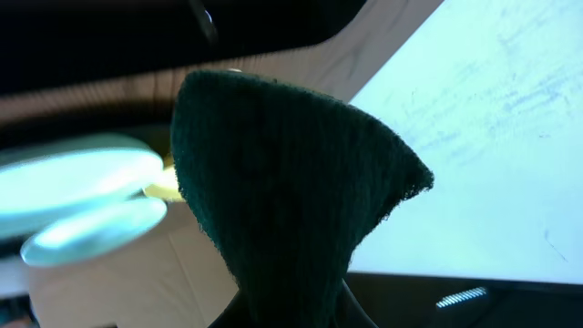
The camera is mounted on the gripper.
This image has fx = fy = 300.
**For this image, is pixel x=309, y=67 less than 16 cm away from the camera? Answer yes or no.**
no

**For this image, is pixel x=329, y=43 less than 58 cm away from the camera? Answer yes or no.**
yes

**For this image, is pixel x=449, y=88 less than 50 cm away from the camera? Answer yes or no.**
yes

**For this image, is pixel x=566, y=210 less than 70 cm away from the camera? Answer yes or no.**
yes

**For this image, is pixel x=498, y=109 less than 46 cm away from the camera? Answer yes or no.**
yes

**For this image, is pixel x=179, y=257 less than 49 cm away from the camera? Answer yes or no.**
no

